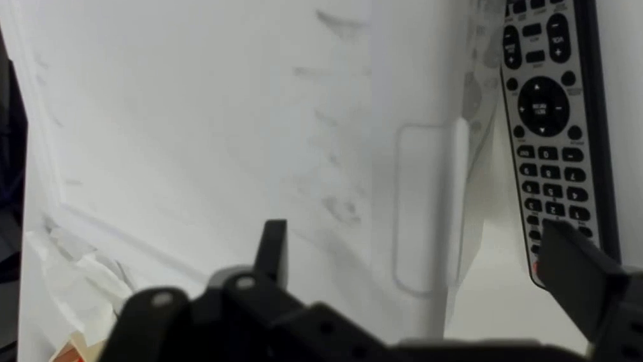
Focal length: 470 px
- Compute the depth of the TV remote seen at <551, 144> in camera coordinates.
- I'd estimate 9.5 in.
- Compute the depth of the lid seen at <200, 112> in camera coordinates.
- I'd estimate 9.0 in.
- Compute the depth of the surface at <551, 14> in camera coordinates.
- I'd estimate 8.7 in.
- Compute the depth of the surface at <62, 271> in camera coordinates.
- I'd estimate 24.8 in.
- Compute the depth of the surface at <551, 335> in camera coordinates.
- I'd estimate 11.3 in.
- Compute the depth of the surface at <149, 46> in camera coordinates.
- I'd estimate 9.3 in.
